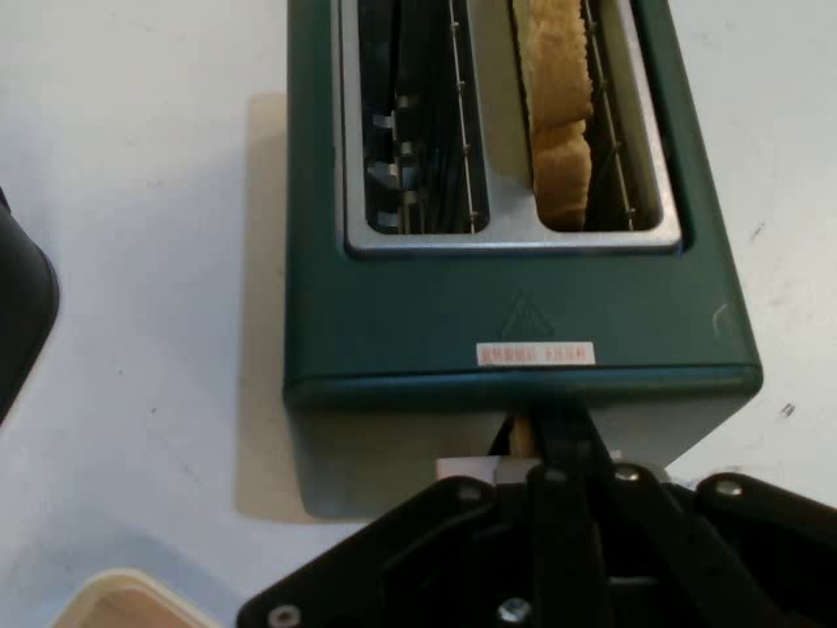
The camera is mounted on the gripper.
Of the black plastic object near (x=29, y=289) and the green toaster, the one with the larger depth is the black plastic object.
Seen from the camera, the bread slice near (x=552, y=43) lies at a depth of 19.4 cm.
